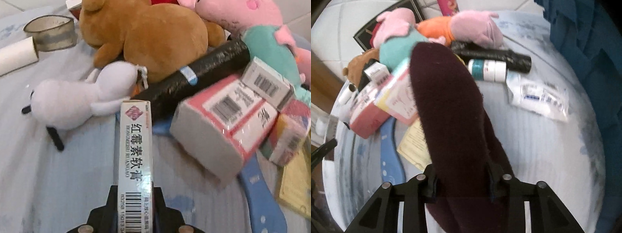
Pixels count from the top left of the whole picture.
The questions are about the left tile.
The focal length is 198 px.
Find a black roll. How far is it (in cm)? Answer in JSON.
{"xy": [198, 76], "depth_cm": 18.4}
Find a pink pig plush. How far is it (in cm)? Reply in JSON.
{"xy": [256, 12], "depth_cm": 17.6}
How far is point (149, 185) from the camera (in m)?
0.095
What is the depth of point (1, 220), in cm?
16.8
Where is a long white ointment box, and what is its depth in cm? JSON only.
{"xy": [136, 163], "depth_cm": 10.0}
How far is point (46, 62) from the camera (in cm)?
28.5
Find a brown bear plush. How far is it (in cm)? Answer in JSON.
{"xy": [144, 28], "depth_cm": 20.2}
